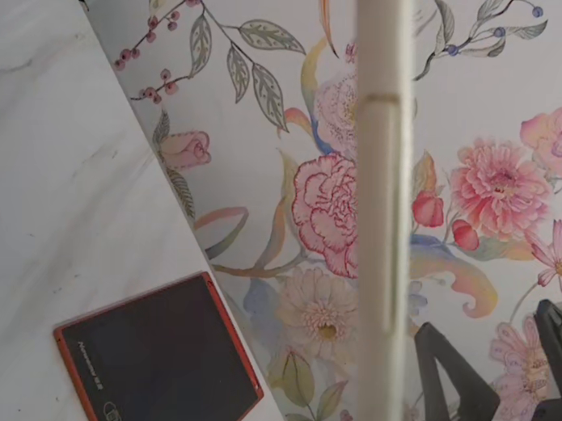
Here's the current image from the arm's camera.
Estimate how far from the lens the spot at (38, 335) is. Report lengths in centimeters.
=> 42.0 centimeters
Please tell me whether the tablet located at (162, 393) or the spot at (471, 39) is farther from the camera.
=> the spot at (471, 39)
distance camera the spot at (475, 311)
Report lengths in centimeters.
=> 63.9 centimeters
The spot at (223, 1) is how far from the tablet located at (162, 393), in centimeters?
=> 44.9 centimeters
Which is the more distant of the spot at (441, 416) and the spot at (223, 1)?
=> the spot at (223, 1)
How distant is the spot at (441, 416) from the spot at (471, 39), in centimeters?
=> 46.0 centimeters
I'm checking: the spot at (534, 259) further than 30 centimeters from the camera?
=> yes
